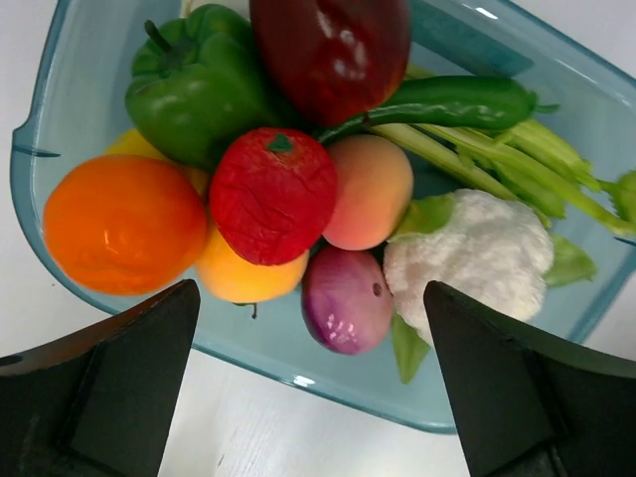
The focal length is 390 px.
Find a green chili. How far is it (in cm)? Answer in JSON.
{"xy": [447, 99], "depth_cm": 23.0}
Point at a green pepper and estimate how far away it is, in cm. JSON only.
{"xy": [199, 84], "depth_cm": 18.1}
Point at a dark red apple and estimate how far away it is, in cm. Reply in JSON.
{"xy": [333, 50], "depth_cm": 16.7}
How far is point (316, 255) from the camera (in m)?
0.269
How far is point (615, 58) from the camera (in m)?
0.282
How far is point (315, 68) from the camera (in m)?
0.172
